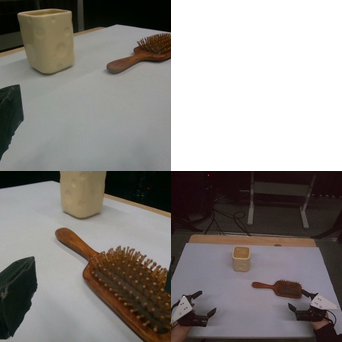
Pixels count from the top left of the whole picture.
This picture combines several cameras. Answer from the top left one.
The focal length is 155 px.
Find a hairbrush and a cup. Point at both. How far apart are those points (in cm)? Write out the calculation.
Hairbrush: pixel (147, 53), depth ≈ 35.6 cm
Cup: pixel (47, 39), depth ≈ 27.0 cm
Gap in the image plane ≈ 21.0 cm
Depth gap = 35.6 - 27.0 = 8.6 cm
Total distance = sqrt(gap in the image plane^2 + depth gap^2) = sqrt(21.0^2 + 8.6^2) = 22.7 cm
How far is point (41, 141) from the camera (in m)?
0.177
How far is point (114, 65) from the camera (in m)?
0.306
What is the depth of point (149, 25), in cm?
112.6
